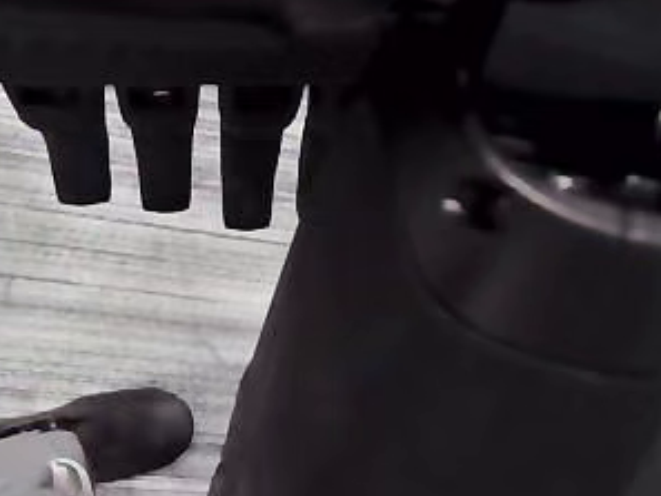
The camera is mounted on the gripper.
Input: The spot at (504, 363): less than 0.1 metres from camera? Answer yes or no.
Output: yes
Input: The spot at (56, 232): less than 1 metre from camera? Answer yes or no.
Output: yes
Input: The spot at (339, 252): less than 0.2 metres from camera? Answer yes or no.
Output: yes
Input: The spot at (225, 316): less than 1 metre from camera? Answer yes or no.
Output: yes
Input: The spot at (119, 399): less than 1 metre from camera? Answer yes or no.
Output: yes
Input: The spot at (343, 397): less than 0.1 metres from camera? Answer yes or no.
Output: yes
